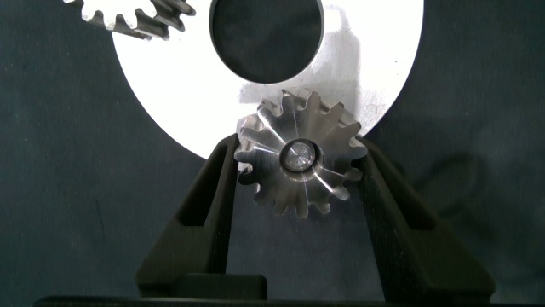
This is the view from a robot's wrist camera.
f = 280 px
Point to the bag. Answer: No bag in this image.
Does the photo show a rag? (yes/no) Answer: No.
Report the depth value at the surface at (57, 154). Answer: 14.4 cm.
Straight-line distance, the surface at (33, 75) to the white disc near (374, 51)? Answer: 16.3 cm.
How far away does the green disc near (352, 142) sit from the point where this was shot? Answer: Not in view.
What's the camera depth reading for the surface at (289, 175)? Answer: 10.3 cm.
